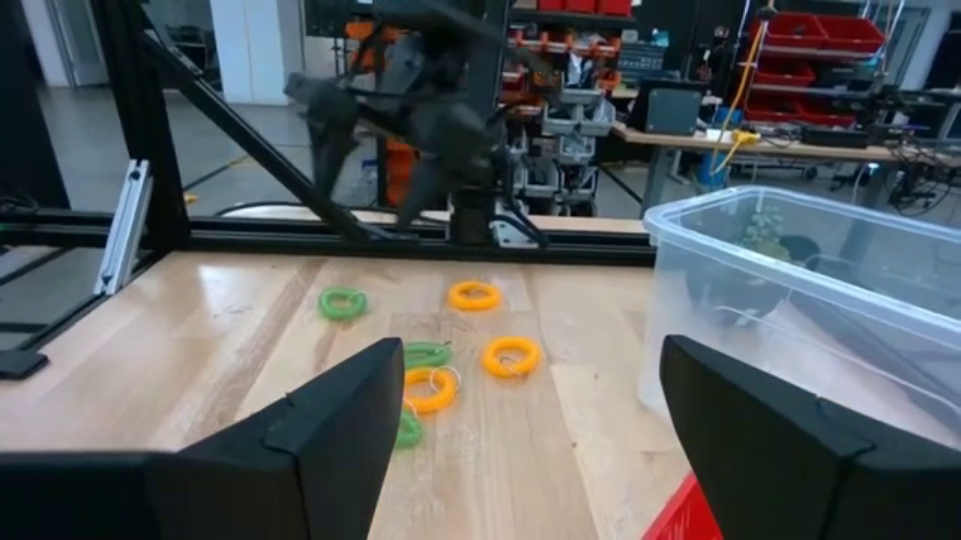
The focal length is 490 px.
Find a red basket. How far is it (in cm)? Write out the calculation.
Location: (852, 32)
Endpoints: (825, 31), (883, 37)
Span in the image = √((883 − 825)² + (37 − 31)²) = 58 px
True span ≈ 41.4 cm
Depth = focal length × true span ÷ span in the image = 490 × 41.4 ÷ 58 = 349.8 cm
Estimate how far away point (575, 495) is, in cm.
29.8
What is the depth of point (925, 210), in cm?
315.0
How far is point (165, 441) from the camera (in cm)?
31.5
